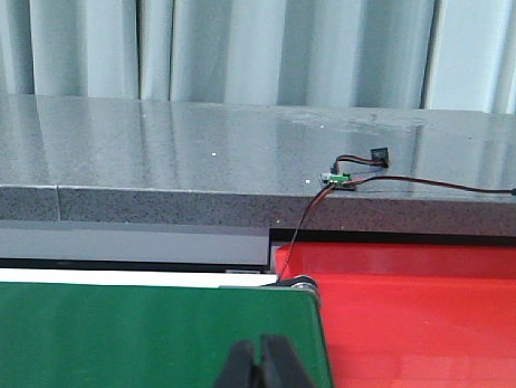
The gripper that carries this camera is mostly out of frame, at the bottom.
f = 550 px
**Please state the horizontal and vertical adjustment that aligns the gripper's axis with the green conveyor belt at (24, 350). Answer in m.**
Go 0.148m left and 0.119m down.

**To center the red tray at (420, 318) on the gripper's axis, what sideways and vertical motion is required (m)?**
The gripper should go 0.152m right and 0.190m down.

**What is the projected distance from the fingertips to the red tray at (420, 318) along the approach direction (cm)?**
Approximately 36.7cm.

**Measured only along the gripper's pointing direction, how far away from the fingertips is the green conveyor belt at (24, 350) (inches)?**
7.8in from the fingertips.

